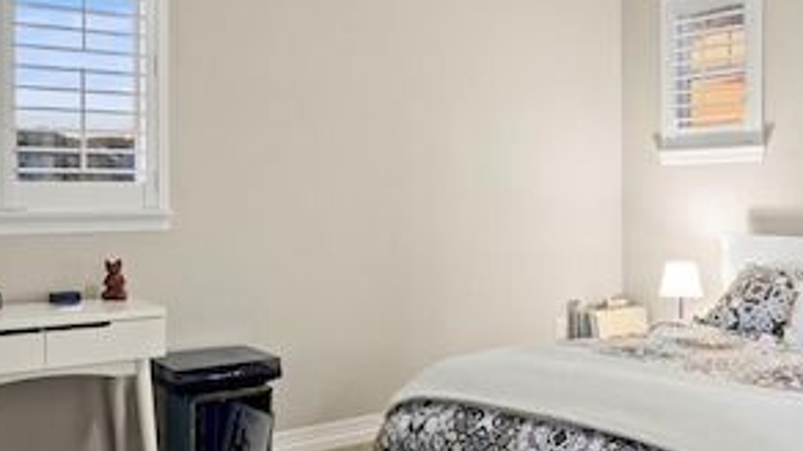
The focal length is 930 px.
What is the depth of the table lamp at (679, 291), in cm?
491.8
